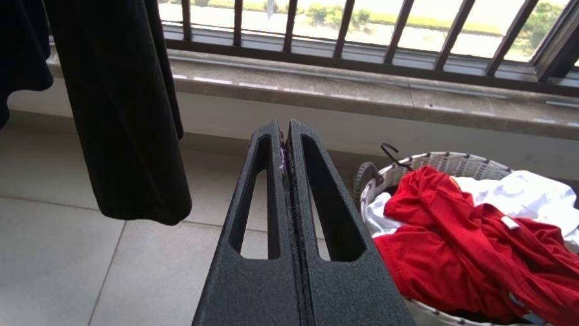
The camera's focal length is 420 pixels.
depth of the spot at x=539, y=37 ... 1099 mm.
the spot at x=99, y=34 distance from viewpoint ... 298 mm.
line length the spot at x=280, y=48 to the spot at x=451, y=238 ... 616 mm.
the spot at x=78, y=270 depth (from camera) ... 985 mm.
